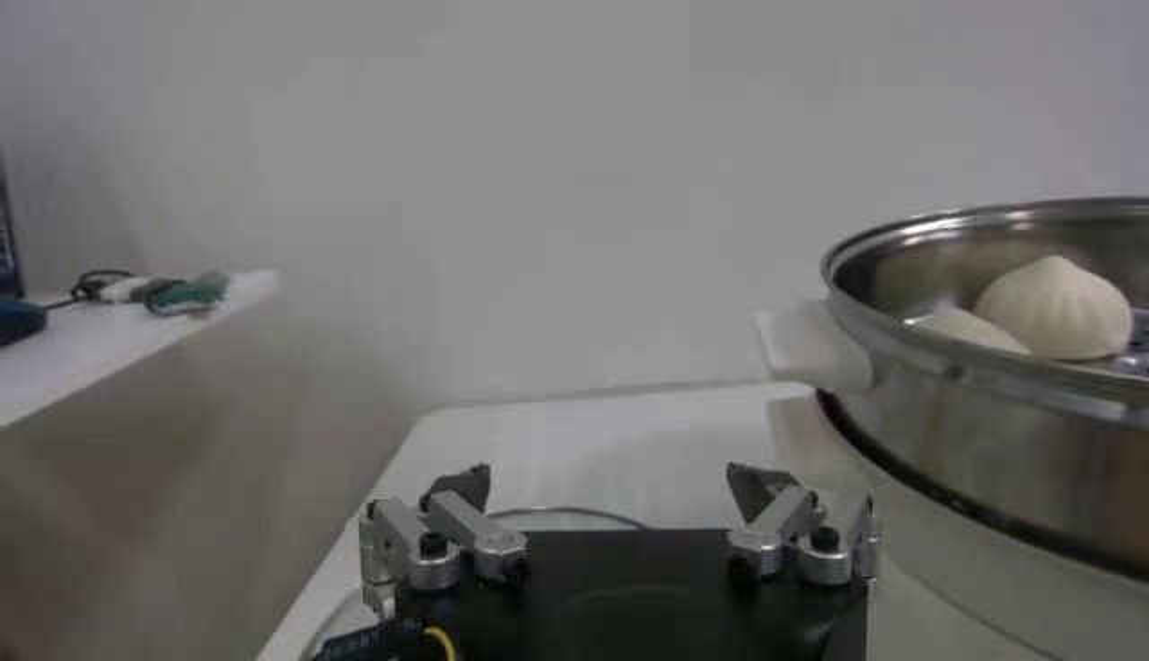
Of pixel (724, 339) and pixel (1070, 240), pixel (1070, 240) is higher.
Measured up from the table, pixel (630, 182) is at 24.2 cm.
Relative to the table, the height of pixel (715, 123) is 28.9 cm.
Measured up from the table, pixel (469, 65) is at 37.5 cm.
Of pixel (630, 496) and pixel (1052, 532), pixel (630, 496) is lower.
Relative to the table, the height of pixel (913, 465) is 16.1 cm.
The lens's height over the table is 32.8 cm.
